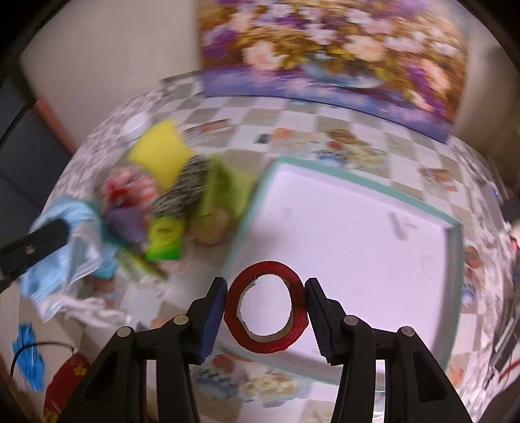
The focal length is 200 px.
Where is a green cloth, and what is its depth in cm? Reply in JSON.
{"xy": [230, 187], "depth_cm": 22.9}
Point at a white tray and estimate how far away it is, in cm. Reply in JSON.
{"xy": [383, 253], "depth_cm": 21.2}
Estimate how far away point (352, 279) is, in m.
0.205
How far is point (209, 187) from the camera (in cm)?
21.1
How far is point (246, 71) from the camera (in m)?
0.327
